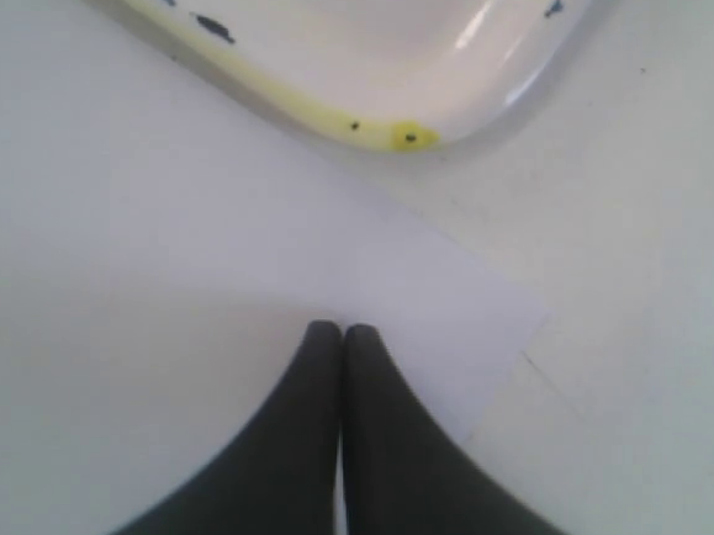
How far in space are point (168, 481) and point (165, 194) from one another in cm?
6.2

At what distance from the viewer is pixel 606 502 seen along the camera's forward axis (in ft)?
0.46

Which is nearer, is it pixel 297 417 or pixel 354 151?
pixel 297 417

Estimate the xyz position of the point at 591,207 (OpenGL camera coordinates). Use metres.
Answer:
(0.051, 0.013, -0.135)

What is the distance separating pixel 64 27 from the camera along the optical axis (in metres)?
0.12

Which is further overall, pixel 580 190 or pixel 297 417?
pixel 580 190

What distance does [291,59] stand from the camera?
119 millimetres

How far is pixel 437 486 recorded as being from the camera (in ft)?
0.23

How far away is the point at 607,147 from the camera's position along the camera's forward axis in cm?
13.4

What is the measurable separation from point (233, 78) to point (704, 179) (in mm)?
105

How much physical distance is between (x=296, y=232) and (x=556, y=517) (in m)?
0.09

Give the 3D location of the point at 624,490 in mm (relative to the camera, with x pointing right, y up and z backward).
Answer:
(60, -50, -141)

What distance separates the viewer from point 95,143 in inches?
4.99

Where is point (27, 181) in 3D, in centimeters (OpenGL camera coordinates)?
(-6.9, 1.8, -12.7)

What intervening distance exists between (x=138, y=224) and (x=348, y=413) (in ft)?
0.21

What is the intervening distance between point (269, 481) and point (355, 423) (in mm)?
22

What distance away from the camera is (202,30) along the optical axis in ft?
0.38

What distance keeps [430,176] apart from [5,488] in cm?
11.3

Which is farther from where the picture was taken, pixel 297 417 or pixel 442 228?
pixel 442 228

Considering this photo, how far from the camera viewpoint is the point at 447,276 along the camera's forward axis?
0.439ft

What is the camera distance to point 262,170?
0.13 m
